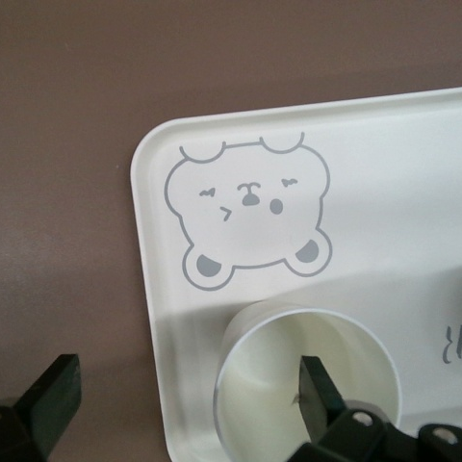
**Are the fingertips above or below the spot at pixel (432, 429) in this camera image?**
Above.

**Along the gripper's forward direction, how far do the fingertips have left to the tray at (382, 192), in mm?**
Around 80 mm.

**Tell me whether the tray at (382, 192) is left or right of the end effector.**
Right.

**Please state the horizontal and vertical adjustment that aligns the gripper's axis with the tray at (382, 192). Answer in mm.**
118 mm right, 82 mm up.

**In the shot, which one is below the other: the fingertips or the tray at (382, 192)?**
The fingertips.

